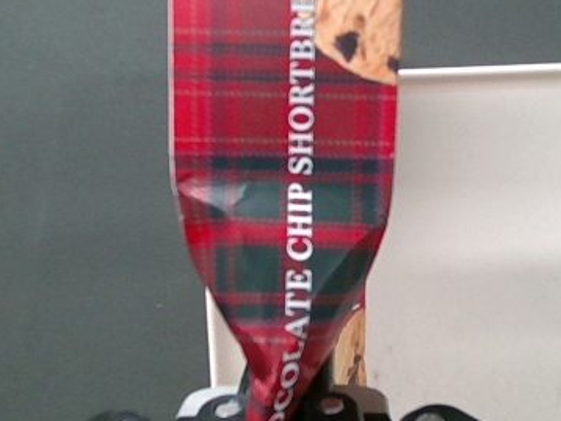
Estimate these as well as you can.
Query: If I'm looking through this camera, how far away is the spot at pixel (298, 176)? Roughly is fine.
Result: 11cm or so.
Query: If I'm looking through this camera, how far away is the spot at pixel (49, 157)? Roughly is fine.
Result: 27cm or so.
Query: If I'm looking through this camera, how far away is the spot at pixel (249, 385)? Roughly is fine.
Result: 12cm or so.
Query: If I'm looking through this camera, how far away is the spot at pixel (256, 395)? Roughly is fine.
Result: 12cm or so.
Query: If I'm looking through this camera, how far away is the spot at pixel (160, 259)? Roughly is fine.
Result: 27cm or so.
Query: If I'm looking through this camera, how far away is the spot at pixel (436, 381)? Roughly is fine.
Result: 27cm or so.
